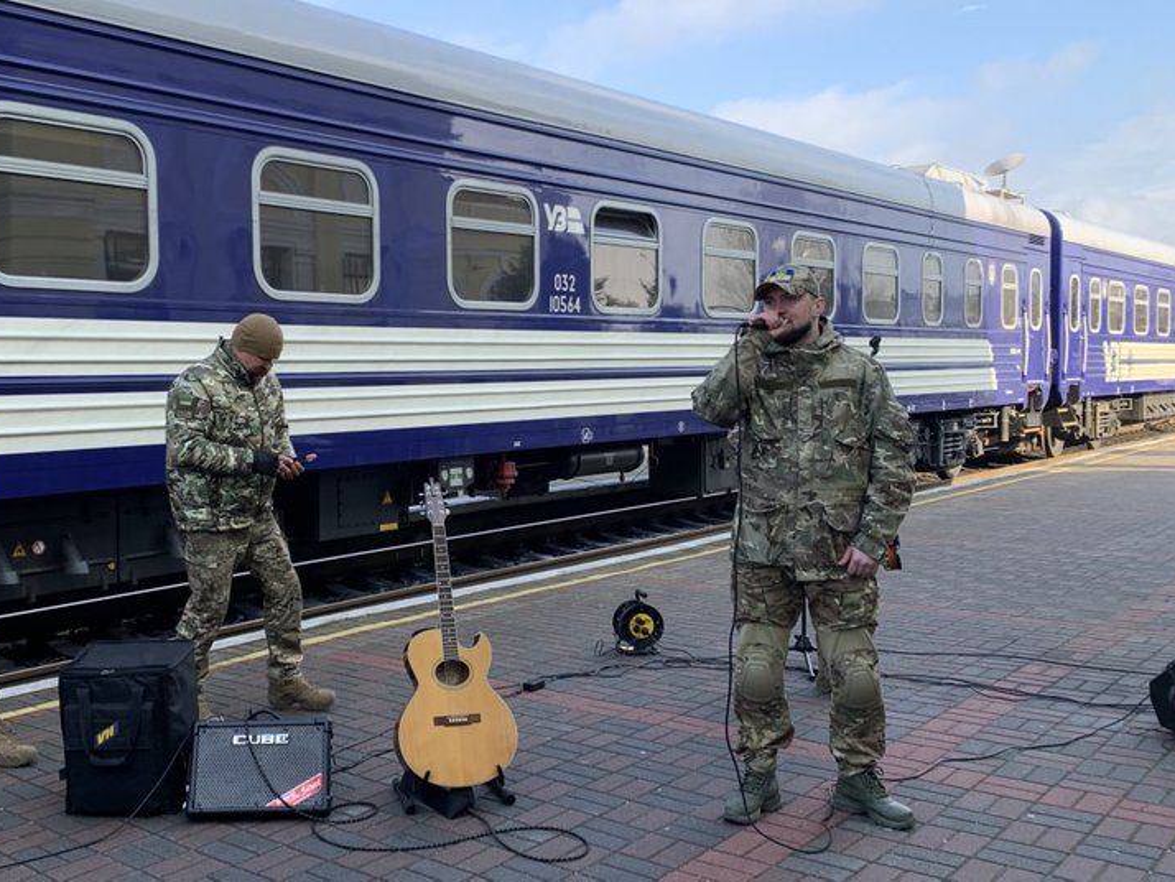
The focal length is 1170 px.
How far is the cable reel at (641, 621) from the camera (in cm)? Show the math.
Endpoints: (638, 589), (638, 654)
Actual size ≈ 33.4 cm
Apparent size = 654 - 589 = 65 px
Depth = focal length * actual size / apparent size = 1170 * 33.4 / 65 = 601.2 cm
